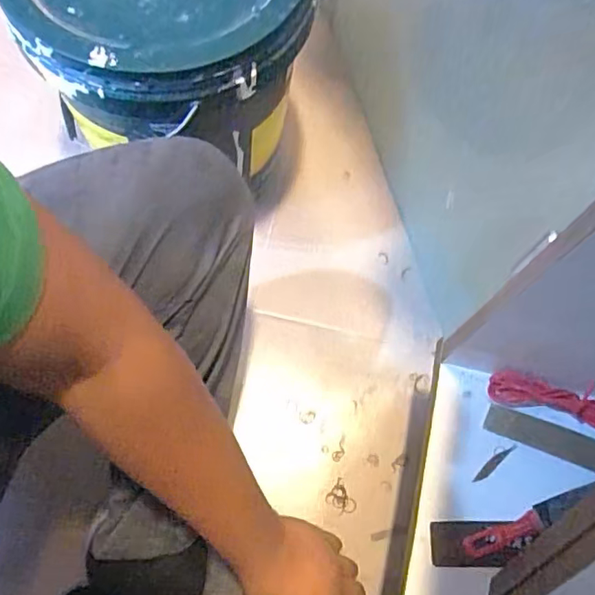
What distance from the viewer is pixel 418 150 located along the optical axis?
108.2 cm

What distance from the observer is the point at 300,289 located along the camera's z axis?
0.780m

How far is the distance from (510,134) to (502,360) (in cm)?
56.8

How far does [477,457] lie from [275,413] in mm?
271

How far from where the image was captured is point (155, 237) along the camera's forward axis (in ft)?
1.473

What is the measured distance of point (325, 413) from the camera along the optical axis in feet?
2.373

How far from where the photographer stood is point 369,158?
0.870m

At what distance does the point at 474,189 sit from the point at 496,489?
706mm

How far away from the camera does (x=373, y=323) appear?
0.769m

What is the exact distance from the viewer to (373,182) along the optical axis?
858mm

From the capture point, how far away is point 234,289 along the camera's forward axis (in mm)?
511

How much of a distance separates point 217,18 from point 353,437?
1.624 feet

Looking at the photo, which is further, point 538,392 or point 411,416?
point 411,416

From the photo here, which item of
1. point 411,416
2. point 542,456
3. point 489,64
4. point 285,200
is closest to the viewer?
point 542,456

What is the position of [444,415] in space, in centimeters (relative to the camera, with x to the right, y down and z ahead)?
(15.3, 12.5, 57.3)

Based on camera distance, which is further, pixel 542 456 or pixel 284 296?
pixel 284 296

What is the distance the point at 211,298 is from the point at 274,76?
0.756 feet

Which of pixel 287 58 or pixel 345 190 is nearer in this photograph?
pixel 287 58

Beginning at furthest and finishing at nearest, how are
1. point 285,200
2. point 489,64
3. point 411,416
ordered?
point 489,64, point 285,200, point 411,416

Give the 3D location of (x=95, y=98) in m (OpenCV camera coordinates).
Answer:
(-0.189, -0.184, 0.530)

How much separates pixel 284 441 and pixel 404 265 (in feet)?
0.999

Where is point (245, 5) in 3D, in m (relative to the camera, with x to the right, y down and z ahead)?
(-0.048, -0.263, 0.530)

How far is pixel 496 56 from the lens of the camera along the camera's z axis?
0.947m
